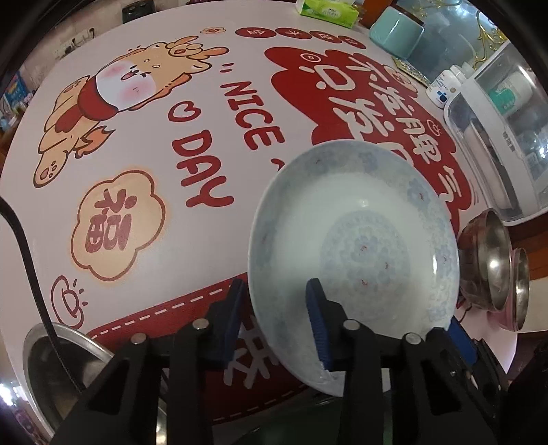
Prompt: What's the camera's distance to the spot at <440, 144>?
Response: 0.219 m

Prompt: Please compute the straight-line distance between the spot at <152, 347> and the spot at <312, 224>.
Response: 0.116 m

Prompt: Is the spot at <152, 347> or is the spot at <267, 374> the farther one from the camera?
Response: the spot at <267, 374>

